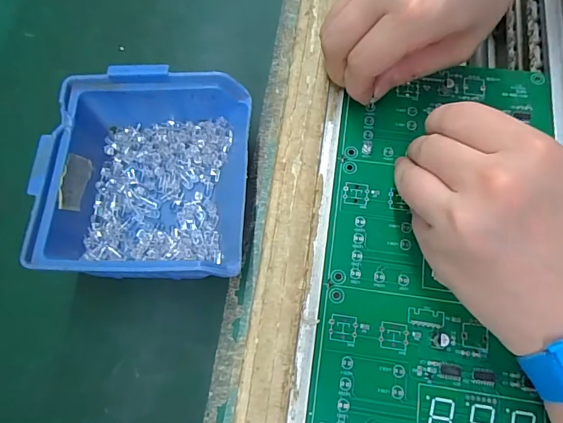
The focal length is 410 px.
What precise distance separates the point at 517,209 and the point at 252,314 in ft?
0.425

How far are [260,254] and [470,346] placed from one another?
118 millimetres

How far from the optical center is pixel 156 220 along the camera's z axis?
22.8 centimetres

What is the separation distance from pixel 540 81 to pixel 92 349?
310 millimetres

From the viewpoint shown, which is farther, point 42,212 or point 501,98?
point 501,98

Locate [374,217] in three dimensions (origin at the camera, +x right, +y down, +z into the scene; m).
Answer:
(0.054, 0.004, 0.237)

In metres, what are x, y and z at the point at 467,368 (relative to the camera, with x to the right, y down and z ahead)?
(0.094, 0.079, 0.208)

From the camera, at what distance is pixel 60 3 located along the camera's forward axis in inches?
11.30

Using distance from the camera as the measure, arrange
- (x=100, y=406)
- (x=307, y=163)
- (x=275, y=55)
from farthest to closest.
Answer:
(x=275, y=55), (x=307, y=163), (x=100, y=406)

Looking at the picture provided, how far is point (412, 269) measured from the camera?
0.742 feet

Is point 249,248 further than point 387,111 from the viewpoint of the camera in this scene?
No

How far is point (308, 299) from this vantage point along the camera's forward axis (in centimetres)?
21.8

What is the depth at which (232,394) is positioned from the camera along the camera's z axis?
0.197 meters

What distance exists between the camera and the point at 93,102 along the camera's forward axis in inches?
8.71

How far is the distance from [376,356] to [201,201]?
0.124 meters

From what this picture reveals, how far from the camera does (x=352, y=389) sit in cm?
20.6

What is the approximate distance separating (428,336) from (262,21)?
22.1 centimetres

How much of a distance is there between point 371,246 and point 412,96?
0.104 meters

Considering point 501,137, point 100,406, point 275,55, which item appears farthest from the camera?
point 275,55

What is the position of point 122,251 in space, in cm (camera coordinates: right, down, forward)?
(-8.5, 2.2, 21.9)

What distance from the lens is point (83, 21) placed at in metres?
0.283

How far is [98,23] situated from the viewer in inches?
11.15

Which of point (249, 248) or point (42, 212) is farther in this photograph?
point (249, 248)
